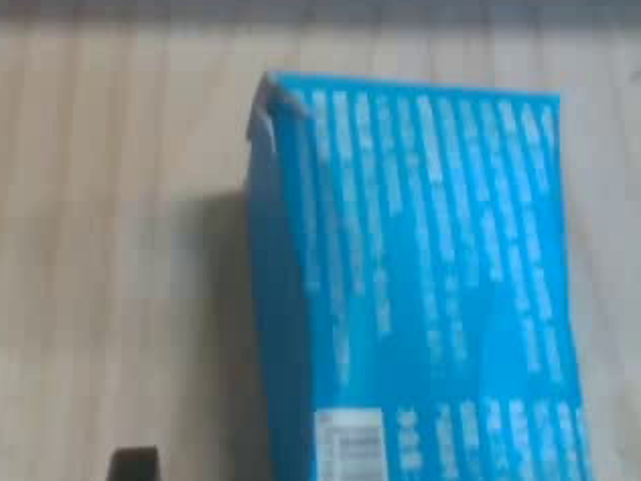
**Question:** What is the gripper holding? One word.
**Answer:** Nothing

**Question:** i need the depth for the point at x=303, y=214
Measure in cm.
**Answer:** roughly 21.6 cm

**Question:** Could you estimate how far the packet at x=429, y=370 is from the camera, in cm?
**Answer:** roughly 20.0 cm

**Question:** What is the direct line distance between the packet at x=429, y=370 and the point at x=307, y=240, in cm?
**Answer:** roughly 3.1 cm

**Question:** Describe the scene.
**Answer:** A blue box with rows of blurry white text and a barcode label rests on a pale, wood-grained surface. A small dark object pokes in at the bottom edge, and a grey band runs along the top.

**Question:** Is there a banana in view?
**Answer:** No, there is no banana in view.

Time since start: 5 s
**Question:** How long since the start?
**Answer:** It has been 5 seconds since the start.

